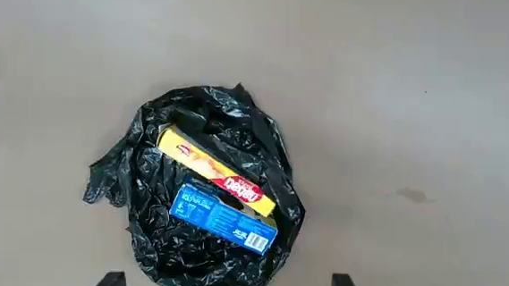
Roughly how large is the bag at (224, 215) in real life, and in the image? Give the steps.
True size ~ 36.4 cm
Edges: (137, 111), (274, 274)
Apparent size = sqrt((274 - 137)**2 + (274 - 111)**2) = 213 px
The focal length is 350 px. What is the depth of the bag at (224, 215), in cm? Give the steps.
Distance = focal length * true size / apparent size = 350 * 36.4 / 213 = 59.8 cm
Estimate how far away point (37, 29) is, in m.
0.532
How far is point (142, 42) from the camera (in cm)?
54.8
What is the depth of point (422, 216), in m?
0.666
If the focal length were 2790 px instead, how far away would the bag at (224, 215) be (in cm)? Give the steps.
Distance = focal length * true size / apparent size = 2790 * 36.4 / 213 = 476.8 cm
